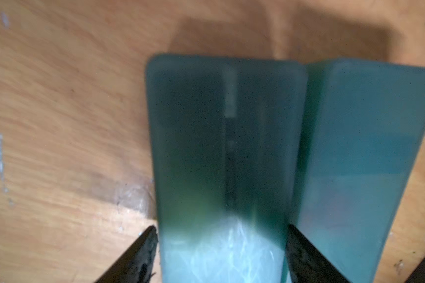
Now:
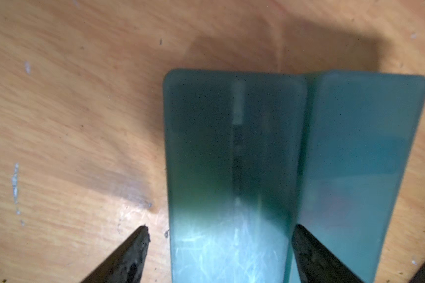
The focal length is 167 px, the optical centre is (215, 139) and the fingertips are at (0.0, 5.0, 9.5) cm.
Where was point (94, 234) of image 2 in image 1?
[91, 214]
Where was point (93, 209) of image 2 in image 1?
[88, 186]
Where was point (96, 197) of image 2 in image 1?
[92, 172]
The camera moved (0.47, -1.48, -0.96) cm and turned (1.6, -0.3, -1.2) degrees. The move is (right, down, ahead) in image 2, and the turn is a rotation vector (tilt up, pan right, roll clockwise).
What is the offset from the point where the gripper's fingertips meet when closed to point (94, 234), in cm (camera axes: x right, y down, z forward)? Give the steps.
In image 1: (91, 214)
Lens distortion: small
Corrected for the turn = (91, 214) rotated by (-1.6, 0.3, 1.2) degrees = (89, 217)
Parallax in y = 217 - 234 = -17 px
Pixels from centre = 217 - 139 = 78 px
Depth = (focal length * move down - pixels from centre * move ahead) / parallax = (167 * (-1.48) - 78 * (-0.96)) / (-17) = (-247.16 - (-74.88)) / (-17) = -172.28 / (-17) = 10.1 cm
Right of the camera: about -7.4 cm
Down from the camera: about 5.4 cm
Offset = (right, down, depth) - fingertips = (-7.4, 5.4, 10.1) - (0.0, 5.0, 9.5) = (-7.4, 0.4, 0.6) cm
Would closing now pinch that exact spot? no
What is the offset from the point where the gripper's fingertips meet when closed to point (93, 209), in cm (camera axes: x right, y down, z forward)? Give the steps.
In image 1: (88, 186)
Lens distortion: small, but non-square pixels can throw off triangulation
Depth by eye: about 10.4 cm
Right of the camera: about -7.7 cm
Down from the camera: about 4.1 cm
Offset = (right, down, depth) - fingertips = (-7.7, 4.1, 10.4) - (0.0, 5.0, 9.5) = (-7.7, -0.9, 0.9) cm
Would closing now pinch that exact spot? no
